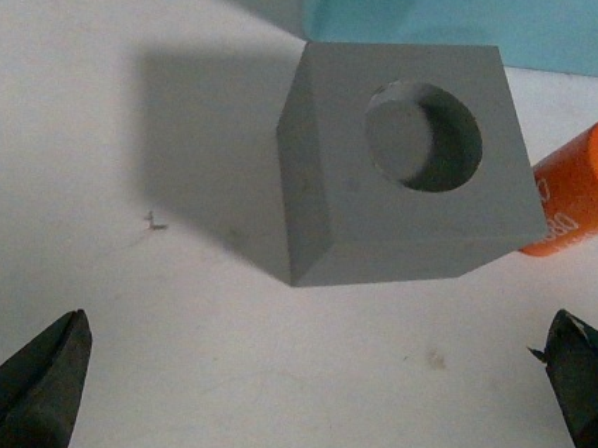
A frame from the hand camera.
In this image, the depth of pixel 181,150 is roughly 12 in.
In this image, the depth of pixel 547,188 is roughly 11 in.
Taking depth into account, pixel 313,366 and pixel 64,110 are 7 in apart.
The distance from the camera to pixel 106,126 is 12 in.
